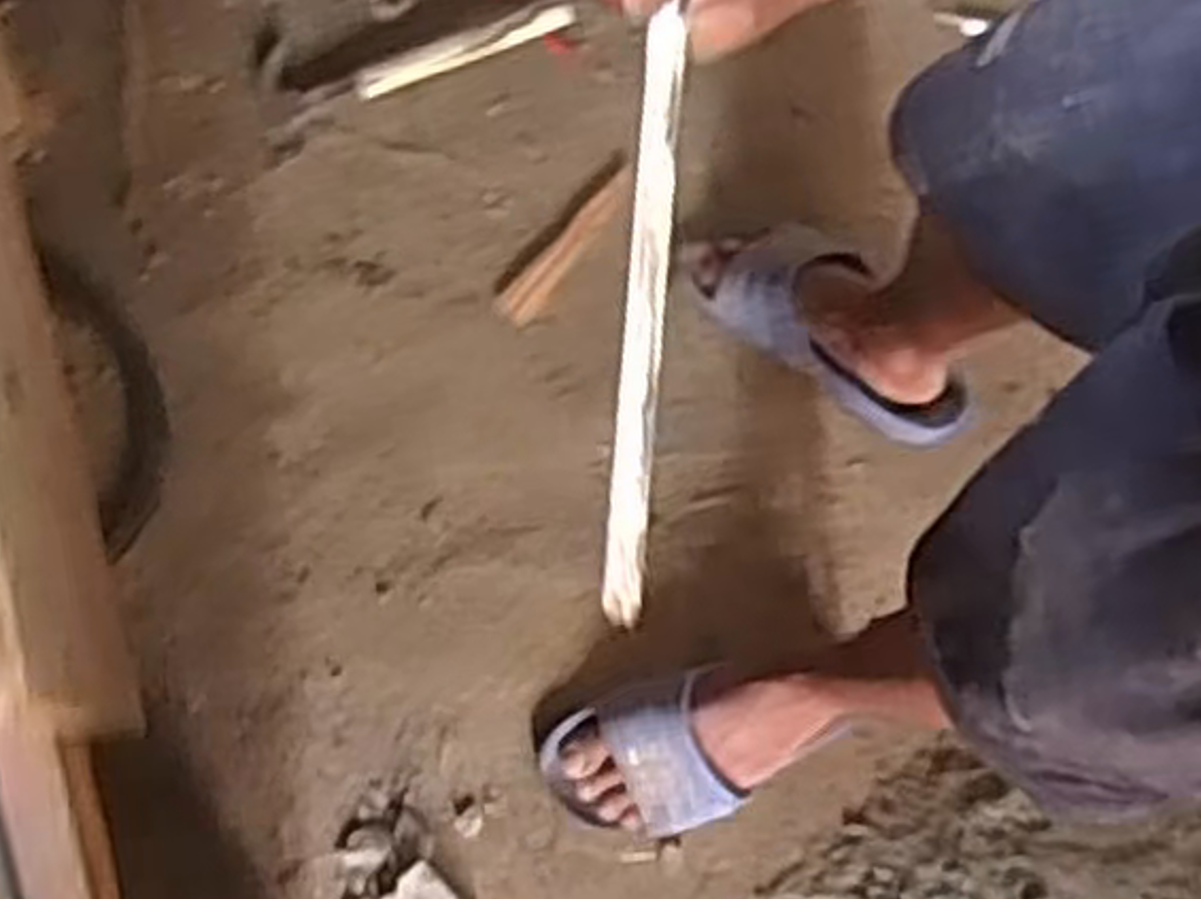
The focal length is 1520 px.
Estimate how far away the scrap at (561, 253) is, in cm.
130.8
